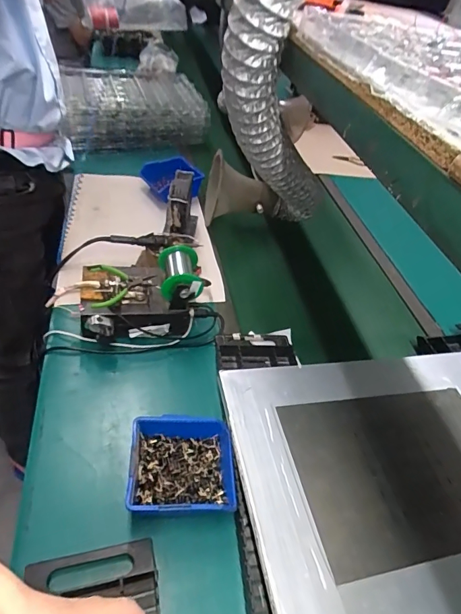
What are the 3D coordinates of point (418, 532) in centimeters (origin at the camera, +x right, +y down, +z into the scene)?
(23.6, 28.3, 50.4)

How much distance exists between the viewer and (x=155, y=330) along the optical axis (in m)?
0.700

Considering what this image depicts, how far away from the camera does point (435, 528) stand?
0.510 metres

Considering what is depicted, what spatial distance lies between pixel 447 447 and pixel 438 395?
3.79 inches

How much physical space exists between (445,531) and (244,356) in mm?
374

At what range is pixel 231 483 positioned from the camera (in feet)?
1.717

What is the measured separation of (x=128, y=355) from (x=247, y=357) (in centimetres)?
20.5

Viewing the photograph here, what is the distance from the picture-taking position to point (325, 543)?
1.566 feet

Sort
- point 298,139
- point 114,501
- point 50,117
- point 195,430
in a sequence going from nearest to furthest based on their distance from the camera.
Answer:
1. point 114,501
2. point 195,430
3. point 50,117
4. point 298,139

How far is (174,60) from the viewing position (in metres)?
1.822

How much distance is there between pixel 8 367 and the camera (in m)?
0.932

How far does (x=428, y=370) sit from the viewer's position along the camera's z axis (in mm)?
701

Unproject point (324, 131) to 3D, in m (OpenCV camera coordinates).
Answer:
(0.361, -0.674, 1.548)

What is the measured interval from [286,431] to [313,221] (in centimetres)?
54.6

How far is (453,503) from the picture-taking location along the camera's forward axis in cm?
53.6

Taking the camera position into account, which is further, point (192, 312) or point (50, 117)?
point (50, 117)

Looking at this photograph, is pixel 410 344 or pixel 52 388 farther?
pixel 410 344

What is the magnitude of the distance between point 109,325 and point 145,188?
21.87 inches

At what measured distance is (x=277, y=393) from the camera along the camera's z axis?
0.614 meters

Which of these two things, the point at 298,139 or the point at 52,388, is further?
the point at 298,139

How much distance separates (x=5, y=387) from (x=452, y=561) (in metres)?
0.940

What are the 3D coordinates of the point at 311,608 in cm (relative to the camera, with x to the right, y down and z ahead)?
(8.5, 31.6, 42.1)

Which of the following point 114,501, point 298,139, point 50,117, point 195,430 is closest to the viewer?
point 114,501
